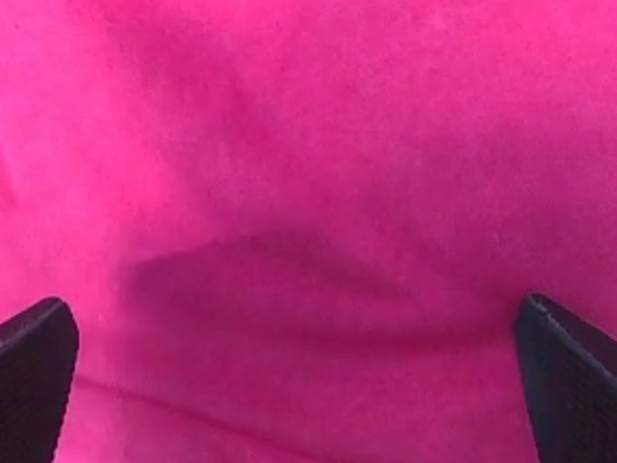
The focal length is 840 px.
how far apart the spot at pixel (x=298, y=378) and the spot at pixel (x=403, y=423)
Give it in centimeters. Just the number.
2.1

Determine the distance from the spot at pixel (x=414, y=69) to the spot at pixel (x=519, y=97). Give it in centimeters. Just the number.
1.8

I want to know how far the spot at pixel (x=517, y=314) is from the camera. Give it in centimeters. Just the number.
14.7

